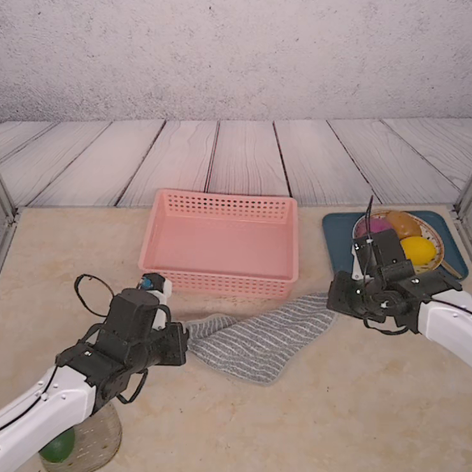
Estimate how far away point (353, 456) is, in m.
0.843
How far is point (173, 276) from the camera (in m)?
1.025
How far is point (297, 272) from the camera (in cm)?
100.3
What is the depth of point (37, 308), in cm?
105.3
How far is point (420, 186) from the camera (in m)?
1.231
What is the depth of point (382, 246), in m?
0.682
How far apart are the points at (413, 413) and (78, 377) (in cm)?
64.1
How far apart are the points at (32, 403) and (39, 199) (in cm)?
82.9
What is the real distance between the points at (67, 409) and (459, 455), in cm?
69.4
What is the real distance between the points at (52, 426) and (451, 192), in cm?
112.0
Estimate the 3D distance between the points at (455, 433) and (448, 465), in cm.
6.1
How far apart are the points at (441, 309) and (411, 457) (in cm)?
40.4
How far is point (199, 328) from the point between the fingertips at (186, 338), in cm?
3.0
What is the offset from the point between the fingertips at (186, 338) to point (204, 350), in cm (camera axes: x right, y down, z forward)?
3.1, 1.8, -1.7
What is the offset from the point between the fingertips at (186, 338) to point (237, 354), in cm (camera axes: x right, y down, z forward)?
9.0, 2.6, -0.9
